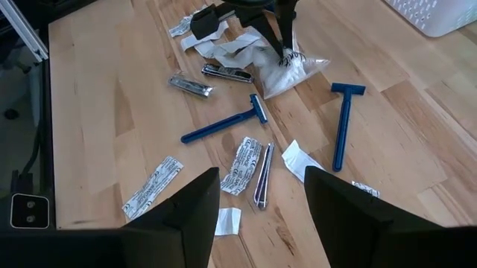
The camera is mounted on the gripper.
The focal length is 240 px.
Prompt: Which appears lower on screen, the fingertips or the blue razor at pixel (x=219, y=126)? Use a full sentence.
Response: In the photo, the fingertips appear lower than the blue razor at pixel (x=219, y=126).

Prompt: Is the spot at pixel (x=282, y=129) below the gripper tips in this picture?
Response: No.

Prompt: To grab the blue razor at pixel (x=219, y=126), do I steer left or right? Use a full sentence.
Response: To line up with the blue razor at pixel (x=219, y=126), the gripper must shift left.

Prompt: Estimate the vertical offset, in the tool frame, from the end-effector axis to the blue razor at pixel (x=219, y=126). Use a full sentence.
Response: The up/down move of the end effector in its own frame that lines it up with the blue razor at pixel (x=219, y=126) is 4.6 cm down.

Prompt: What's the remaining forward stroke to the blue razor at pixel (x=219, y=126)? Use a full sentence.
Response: Along the tool axis, the blue razor at pixel (x=219, y=126) sits beyond the tool tip by 20.4 cm.

